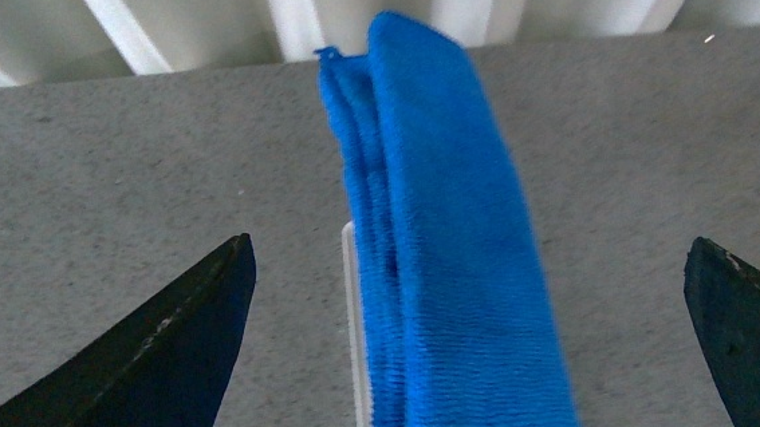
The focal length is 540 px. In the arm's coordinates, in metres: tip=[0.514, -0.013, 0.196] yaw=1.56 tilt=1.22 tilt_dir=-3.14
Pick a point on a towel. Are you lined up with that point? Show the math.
Towel: pixel (467, 372)
Where the gripper would land if it went straight down: (443, 412)
Error right in the picture ≈ 0.010 m
Error up in the picture ≈ 0.017 m
Picture right, in the arm's axes = (cos(yaw), sin(yaw)) = (cos(1.56), sin(1.56)) = (0.011, 1.000)
Picture up, in the arm's axes = (-sin(yaw), cos(yaw)) = (-1.000, 0.011)
Move = error right * picture right + error up * picture up = 0.010 * (0.011, 1.000) + 0.017 * (-1.000, 0.011) = (-0.017, 0.010) m
Goal = tip + move = (0.514, -0.013) + (-0.017, 0.010) = (0.497, -0.003) m
Distance to move = sqrt((-0.017)^2 + 0.010^2) = 0.01972 m
Lined up (within 0.02 m)? 0.01972 < 0.02, so yes
